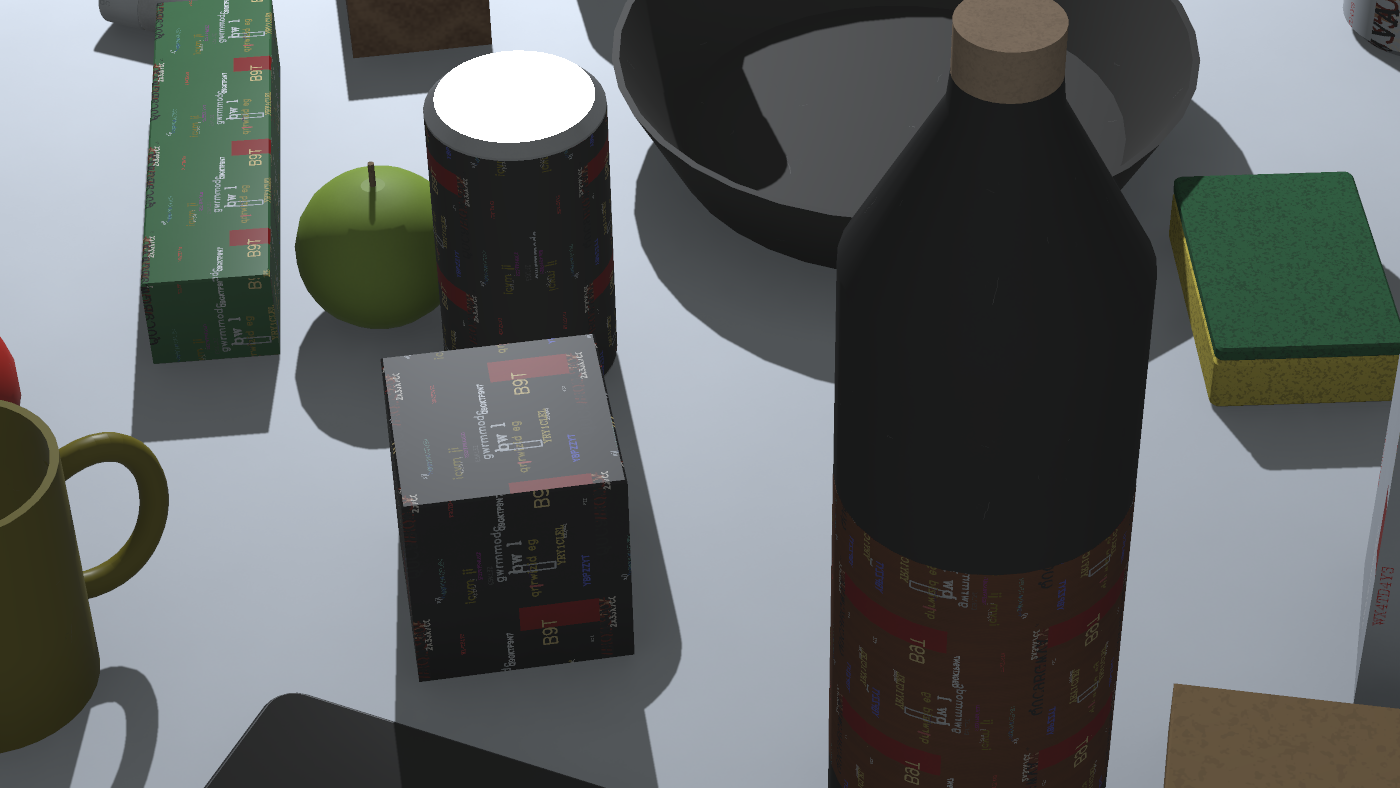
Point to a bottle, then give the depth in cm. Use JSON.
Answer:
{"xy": [986, 433], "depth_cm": 83.8}

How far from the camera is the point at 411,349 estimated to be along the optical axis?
1198 mm

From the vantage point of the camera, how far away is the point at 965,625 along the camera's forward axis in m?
0.89

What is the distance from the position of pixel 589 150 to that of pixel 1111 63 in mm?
307

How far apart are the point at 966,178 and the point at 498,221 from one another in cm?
32.8

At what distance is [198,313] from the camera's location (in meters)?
1.18

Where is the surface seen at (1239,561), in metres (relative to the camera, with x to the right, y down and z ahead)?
(0.191, 0.059, 1.100)

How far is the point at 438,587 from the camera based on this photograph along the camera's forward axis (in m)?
1.03

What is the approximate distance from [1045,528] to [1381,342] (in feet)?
1.07

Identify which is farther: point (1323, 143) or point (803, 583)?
point (1323, 143)

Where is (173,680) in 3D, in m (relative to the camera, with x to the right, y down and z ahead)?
(-0.180, 0.098, 1.063)

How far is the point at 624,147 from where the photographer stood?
1.30 metres

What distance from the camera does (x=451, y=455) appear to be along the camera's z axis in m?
1.03

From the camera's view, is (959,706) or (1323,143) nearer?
(959,706)

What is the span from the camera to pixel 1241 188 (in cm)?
122.0

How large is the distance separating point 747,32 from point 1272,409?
1.035ft

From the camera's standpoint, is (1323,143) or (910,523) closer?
(910,523)

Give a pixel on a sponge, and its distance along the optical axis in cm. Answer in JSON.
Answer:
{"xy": [1284, 289], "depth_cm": 117.1}

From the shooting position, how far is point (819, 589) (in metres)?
1.09
